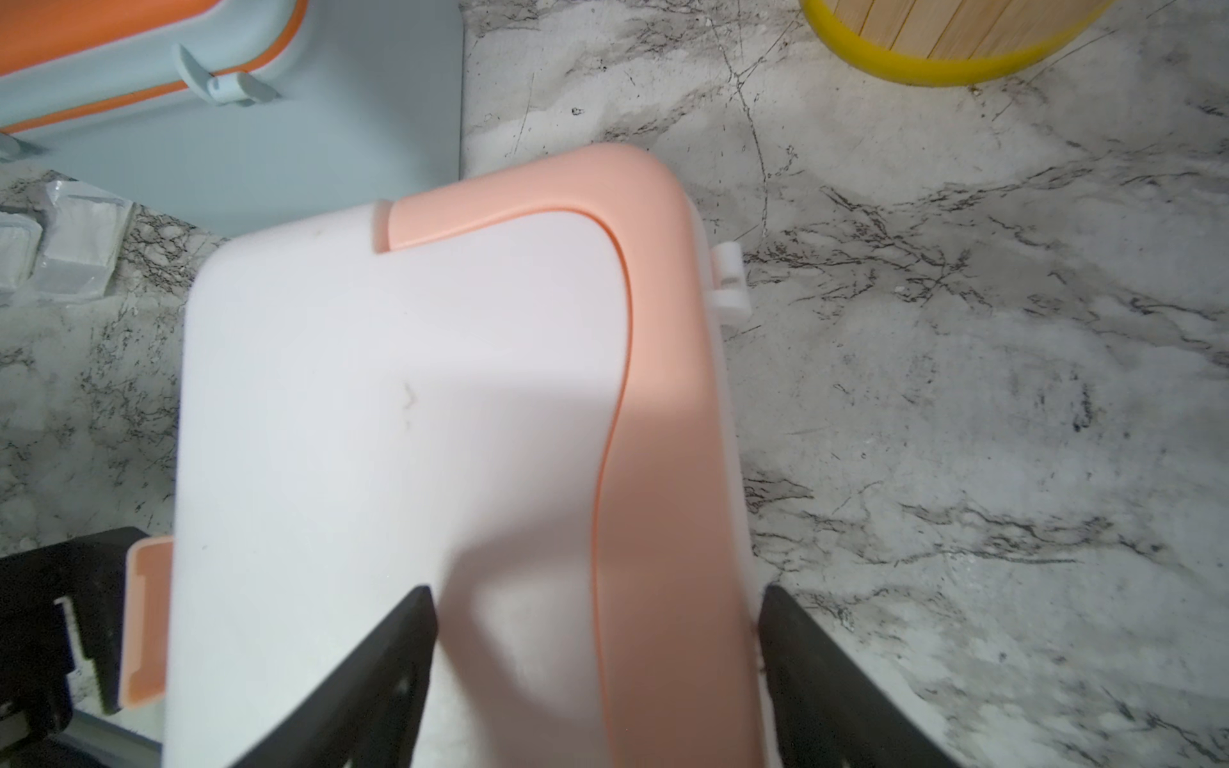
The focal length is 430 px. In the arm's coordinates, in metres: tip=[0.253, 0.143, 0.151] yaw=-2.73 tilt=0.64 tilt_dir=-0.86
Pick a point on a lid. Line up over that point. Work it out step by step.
Lid: at (91, 68)
Going straight down, the gripper lands at: (601, 618)
Error right in the image ≈ -0.212 m
Error up in the image ≈ 0.173 m
Image right, in the arm's axes = (cos(yaw), sin(yaw)) = (cos(-2.73), sin(-2.73)) = (-0.916, -0.400)
Image up, in the arm's axes = (-sin(yaw), cos(yaw)) = (0.400, -0.916)
Move = error right * image right + error up * image up = -0.212 * (-0.916, -0.400) + 0.173 * (0.400, -0.916) = (0.263, -0.074) m
Target = tip + move = (0.253, 0.143) + (0.263, -0.074) = (0.516, 0.069) m
Distance to move = sqrt(0.263^2 + (-0.074)^2) = 0.273 m
Already lined up (within 0.02 m)? 0.273 >= 0.02, so no
